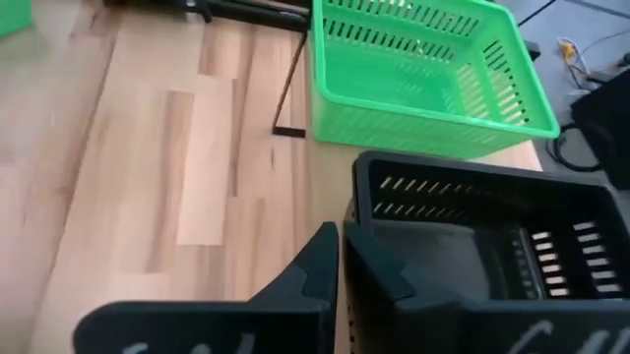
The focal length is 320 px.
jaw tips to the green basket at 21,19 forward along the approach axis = 26.2 cm.
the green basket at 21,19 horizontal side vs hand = Left.
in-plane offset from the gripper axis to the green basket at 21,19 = Left by 30.8 cm, up by 9.4 cm.
